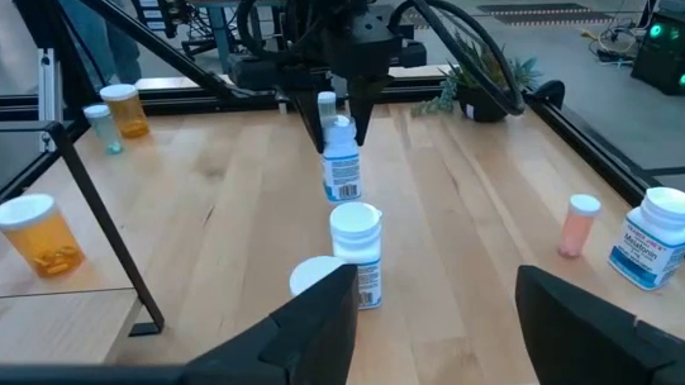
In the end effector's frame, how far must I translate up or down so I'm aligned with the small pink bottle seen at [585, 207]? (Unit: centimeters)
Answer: Shift 6.3 centimeters down.
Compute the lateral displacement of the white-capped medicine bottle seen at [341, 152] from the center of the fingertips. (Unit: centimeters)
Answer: Something like 7.0 centimeters left.
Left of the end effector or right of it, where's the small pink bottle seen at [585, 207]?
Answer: right
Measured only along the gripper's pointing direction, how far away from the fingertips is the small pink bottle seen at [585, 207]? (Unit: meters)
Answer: 0.257 meters in the pointing direction.
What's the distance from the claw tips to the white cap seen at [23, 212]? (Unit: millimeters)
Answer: Around 409 millimeters, I'd say.
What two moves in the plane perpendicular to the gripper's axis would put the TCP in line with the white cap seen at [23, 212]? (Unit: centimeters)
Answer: Aligning the claw with the white cap seen at [23, 212] in gripper coordinates takes 33.3 centimeters left and 5.9 centimeters down.
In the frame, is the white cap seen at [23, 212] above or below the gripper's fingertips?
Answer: In the frame, the white cap seen at [23, 212] is above the gripper's fingertips.
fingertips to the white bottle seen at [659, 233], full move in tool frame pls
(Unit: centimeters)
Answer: It's 20.9 centimeters right, 7.5 centimeters down and 22.3 centimeters forward.
